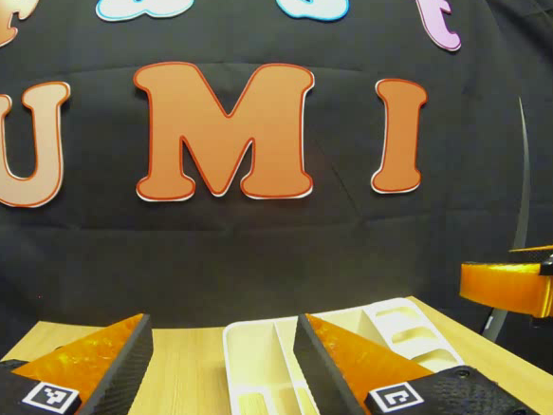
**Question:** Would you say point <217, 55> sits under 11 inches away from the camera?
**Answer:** No

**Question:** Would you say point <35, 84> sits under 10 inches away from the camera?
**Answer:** No

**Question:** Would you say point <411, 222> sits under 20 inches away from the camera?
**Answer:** No

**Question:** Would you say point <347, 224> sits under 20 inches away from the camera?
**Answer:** No

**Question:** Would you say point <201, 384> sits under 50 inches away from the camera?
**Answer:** Yes

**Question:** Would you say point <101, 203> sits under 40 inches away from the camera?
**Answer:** Yes

